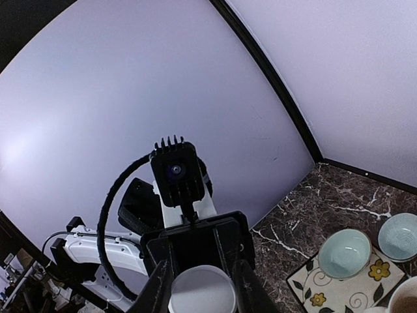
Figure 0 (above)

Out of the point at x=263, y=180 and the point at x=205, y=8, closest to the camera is the point at x=205, y=8.
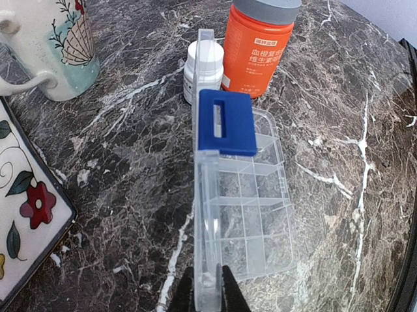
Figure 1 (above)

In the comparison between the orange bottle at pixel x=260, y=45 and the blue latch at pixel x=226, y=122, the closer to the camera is the blue latch.
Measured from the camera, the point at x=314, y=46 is 0.273 m away.
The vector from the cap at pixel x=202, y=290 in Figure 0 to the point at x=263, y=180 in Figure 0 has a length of 0.712 m.
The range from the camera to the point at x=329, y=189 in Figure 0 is 0.616 m.
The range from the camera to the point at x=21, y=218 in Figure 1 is 0.143 m.
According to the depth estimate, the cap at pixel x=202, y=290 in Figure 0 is 0.078 m from the camera.
